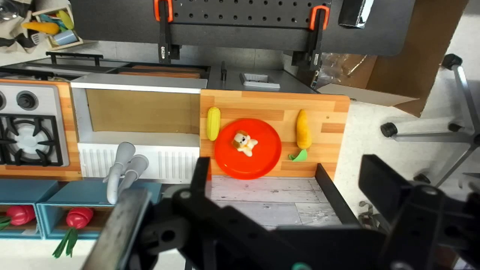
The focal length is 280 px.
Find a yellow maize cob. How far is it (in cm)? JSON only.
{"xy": [213, 123], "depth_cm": 67.0}
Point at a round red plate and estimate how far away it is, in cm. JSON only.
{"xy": [258, 165], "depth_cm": 73.8}
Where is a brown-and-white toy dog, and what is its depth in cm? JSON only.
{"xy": [243, 141], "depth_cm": 68.7}
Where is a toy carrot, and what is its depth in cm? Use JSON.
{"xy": [303, 129], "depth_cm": 69.5}
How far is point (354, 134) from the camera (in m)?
1.327
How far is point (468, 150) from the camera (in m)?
1.289
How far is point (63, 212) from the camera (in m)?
0.693
